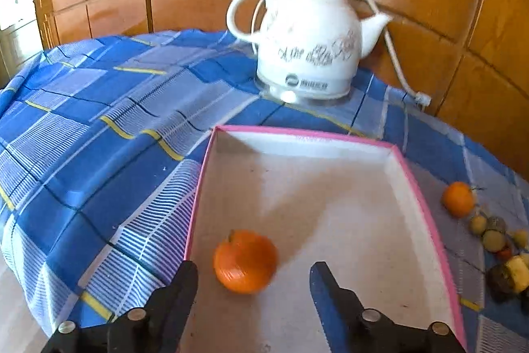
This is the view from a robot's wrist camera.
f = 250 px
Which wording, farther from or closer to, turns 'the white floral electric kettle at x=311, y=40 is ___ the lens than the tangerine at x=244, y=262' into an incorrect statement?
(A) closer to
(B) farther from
A
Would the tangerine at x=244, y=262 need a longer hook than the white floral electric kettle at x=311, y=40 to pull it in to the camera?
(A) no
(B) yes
A
